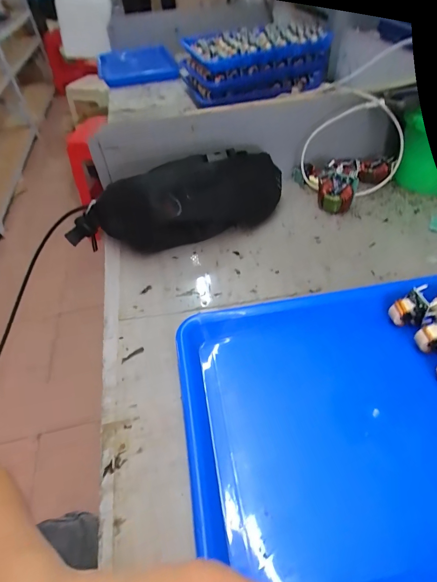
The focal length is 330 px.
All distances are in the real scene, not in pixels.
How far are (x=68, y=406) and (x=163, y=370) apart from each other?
1.142m

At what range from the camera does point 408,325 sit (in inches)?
13.72

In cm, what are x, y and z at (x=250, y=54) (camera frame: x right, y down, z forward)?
(6.8, -50.0, 70.7)

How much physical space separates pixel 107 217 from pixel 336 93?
0.374 metres

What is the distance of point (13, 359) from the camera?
1.246 meters

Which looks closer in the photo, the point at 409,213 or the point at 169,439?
the point at 169,439

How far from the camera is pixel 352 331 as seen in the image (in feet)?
1.125

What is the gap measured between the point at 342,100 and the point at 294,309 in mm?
343

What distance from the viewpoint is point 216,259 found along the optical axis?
1.465ft

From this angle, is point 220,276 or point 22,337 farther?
point 22,337

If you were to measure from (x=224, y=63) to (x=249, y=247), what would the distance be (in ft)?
1.587

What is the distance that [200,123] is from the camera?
1.606 feet

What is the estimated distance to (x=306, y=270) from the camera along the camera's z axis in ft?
1.392

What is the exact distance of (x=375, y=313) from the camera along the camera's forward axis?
0.352 m

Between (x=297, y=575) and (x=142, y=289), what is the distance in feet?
1.035

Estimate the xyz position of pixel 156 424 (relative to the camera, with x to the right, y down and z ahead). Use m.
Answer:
(-0.057, 0.122, 0.306)

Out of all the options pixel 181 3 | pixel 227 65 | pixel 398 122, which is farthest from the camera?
pixel 181 3

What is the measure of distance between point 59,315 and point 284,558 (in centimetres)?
126.2

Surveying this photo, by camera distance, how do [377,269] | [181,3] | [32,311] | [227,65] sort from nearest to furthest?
[377,269], [227,65], [181,3], [32,311]

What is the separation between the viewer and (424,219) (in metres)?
0.475

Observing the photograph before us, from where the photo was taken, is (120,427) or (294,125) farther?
(294,125)

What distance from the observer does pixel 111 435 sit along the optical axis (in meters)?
0.305

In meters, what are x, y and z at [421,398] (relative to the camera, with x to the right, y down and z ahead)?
(0.187, 0.099, 0.307)
